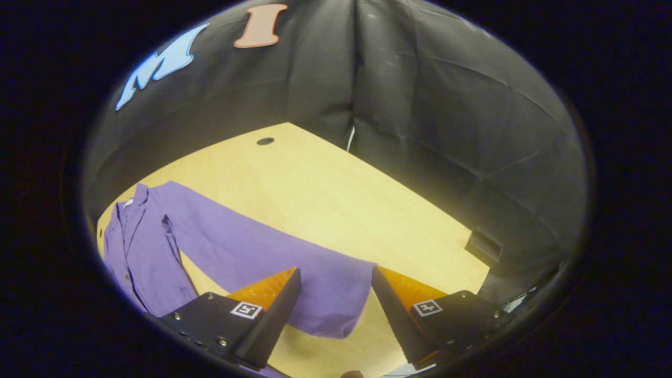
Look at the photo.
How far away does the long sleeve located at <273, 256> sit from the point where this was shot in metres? 0.193 m.
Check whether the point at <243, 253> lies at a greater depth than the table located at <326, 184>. No.
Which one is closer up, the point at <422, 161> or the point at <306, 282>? The point at <306, 282>.
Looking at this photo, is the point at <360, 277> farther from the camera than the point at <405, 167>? No.
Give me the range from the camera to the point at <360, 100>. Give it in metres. 0.552 m.
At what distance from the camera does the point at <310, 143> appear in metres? 0.452 m.
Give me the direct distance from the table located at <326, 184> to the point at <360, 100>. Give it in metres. 0.463 m.
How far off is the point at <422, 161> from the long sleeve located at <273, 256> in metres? 0.557 m.
